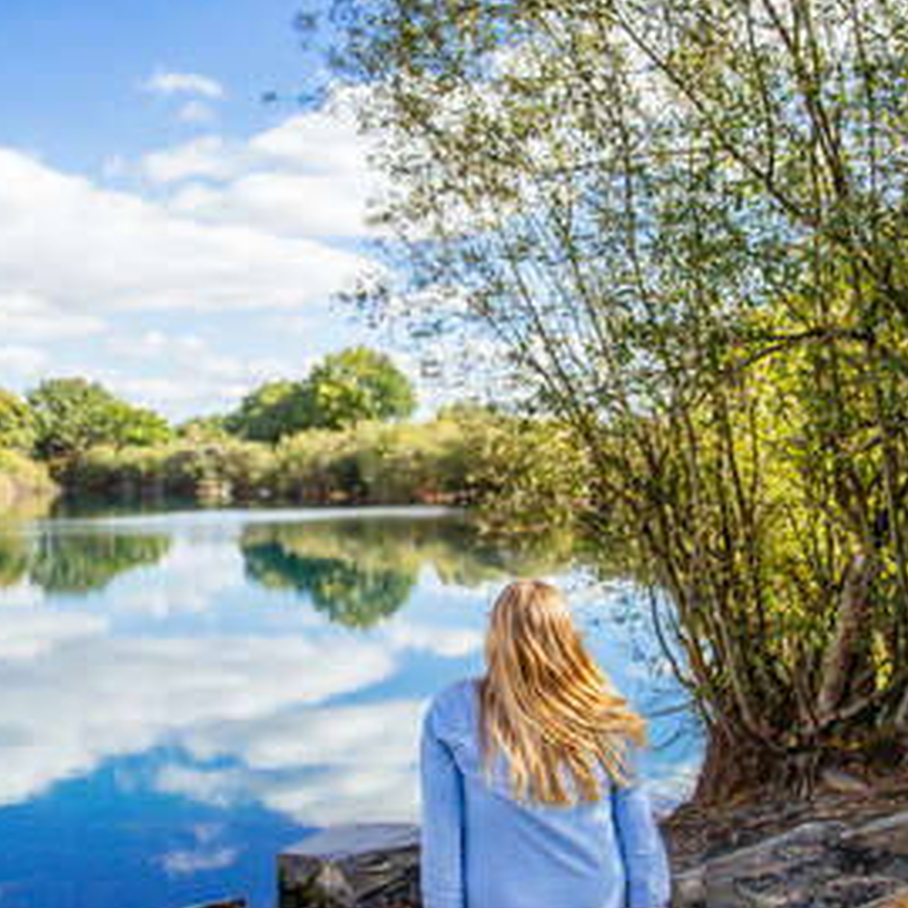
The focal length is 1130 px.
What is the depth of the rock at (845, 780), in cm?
793.0
